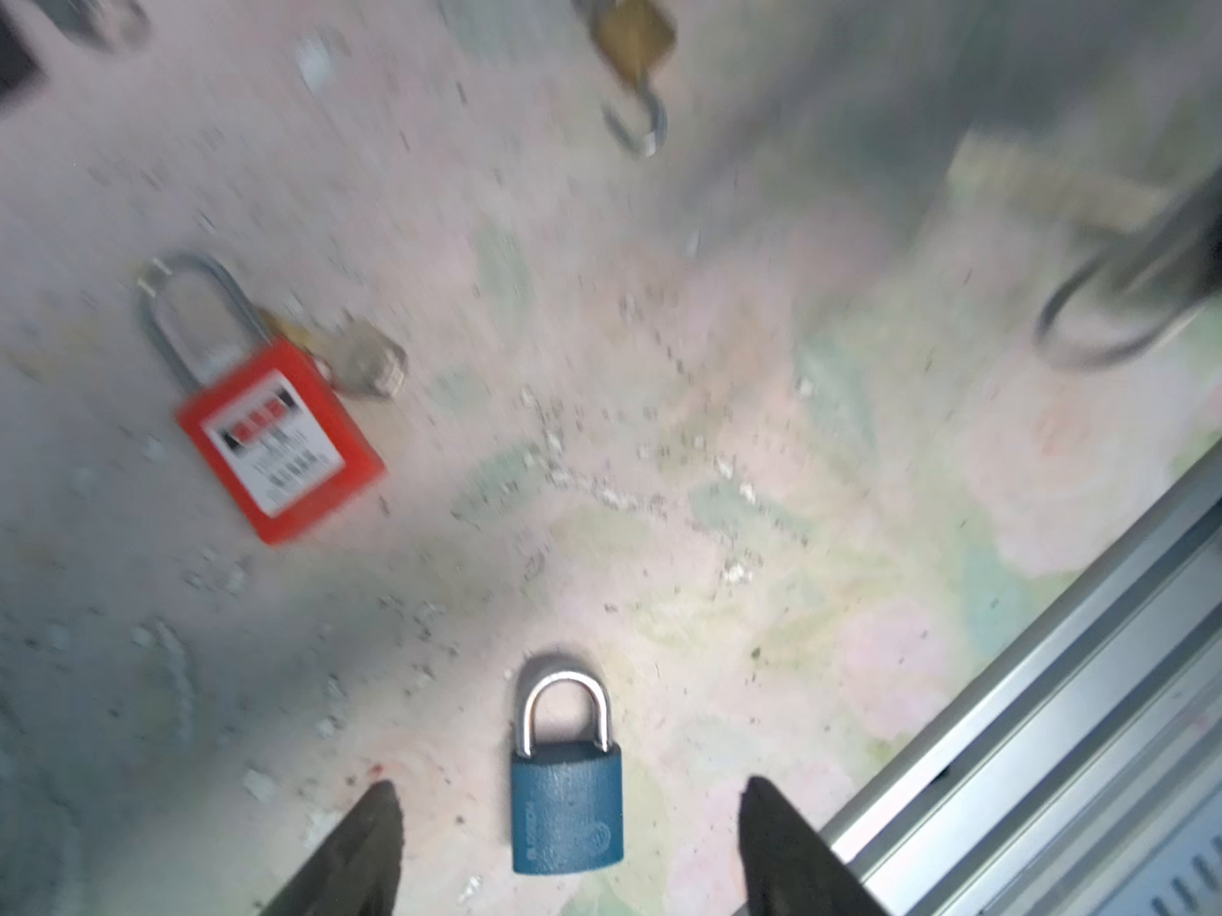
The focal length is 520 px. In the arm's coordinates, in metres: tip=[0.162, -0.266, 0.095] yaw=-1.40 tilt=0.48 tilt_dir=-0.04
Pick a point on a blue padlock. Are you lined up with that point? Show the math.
Blue padlock: at (567, 807)
Spot straight below the gripper: (533, 662)
Offset right in the picture: about 0.010 m
Offset up in the picture: about -0.040 m
Picture right, in the arm's axes = (cos(yaw), sin(yaw)) = (cos(-1.40), sin(-1.40)) = (0.170, -0.985)
Picture up, in the arm's axes = (-sin(yaw), cos(yaw)) = (0.985, 0.170)
Move = offset right * picture right + offset up * picture up = 0.010 * (0.170, -0.985) + (-0.040) * (0.985, 0.170) = (-0.038, -0.017) m
New position = tip + move = (0.162, -0.266) + (-0.038, -0.017) = (0.124, -0.283) m
Distance to move = sqrt((-0.038)^2 + (-0.017)^2) = 0.042 m
Lined up (within 0.02 m)? 0.042 >= 0.02, so no
